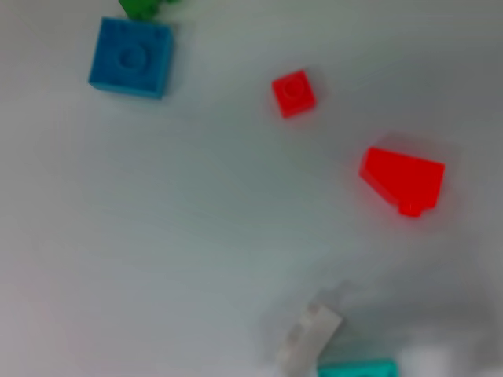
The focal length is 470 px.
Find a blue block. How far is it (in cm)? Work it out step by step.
Position in the image: (131, 57)
Endpoints: (95, 50), (170, 63)
Apparent size = sqrt((170 - 95)**2 + (63 - 50)**2) = 76 px
Actual size ~ 3.4 cm
Depth = focal length * actual size / apparent size = 470 * 3.4 / 76 = 21.0 cm
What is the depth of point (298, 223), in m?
0.214
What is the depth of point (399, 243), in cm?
21.2
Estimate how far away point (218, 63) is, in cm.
22.8
